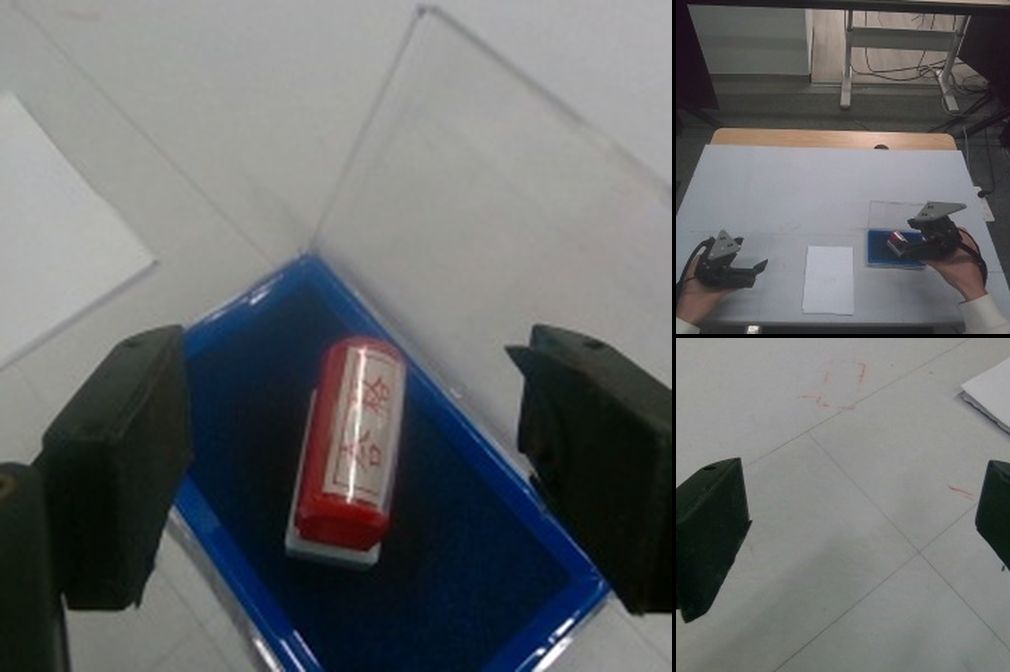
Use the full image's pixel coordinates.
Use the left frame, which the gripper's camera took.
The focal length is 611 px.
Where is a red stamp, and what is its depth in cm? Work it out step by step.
Pixel: (351, 446)
Endpoints: (307, 442), (396, 455)
Size in the image = √((396 - 307)² + (455 - 442)²) = 90 px
True size ≈ 1.8 cm
Depth = focal length · true size / size in the image = 611 · 1.8 / 90 = 12.2 cm
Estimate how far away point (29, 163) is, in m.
0.239
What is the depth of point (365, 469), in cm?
11.9
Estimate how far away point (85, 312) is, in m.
0.211
